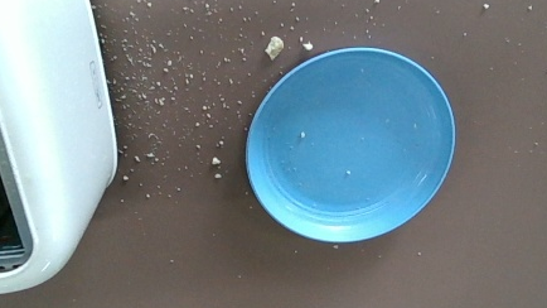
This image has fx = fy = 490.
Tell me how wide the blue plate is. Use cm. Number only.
19.4
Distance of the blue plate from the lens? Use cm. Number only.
46.9
